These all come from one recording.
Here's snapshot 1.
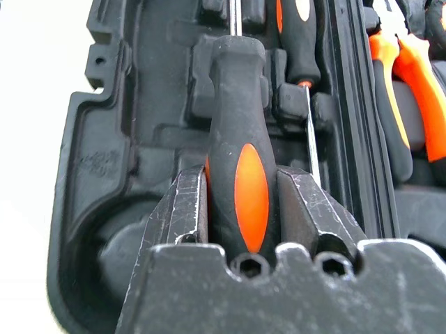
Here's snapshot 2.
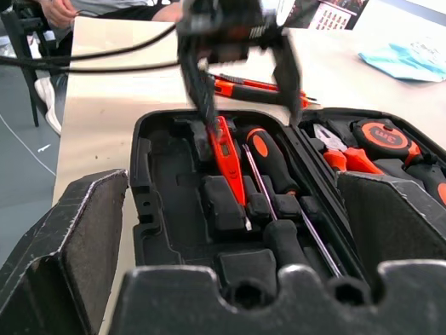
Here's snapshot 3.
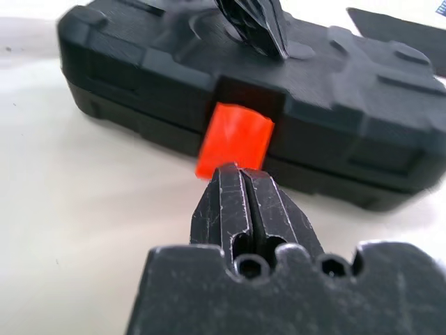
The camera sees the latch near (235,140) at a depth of 13.2cm.
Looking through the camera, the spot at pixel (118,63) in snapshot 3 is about 14.8cm away.
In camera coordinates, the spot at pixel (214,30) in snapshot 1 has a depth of 17.4cm.
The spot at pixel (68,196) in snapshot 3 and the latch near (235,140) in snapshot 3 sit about 9.6cm from each other.
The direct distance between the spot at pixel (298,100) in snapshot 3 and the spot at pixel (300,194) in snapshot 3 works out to 6.4cm.
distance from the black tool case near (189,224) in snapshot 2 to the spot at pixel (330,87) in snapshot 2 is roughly 35.1cm
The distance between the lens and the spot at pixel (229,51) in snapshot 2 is 27.7cm.
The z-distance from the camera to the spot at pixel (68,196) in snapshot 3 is 14.8cm.
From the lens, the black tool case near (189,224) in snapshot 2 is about 23.8cm away.
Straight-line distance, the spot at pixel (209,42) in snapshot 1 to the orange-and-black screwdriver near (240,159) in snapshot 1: 9.1cm.
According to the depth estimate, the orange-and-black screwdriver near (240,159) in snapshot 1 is 8.4cm from the camera.
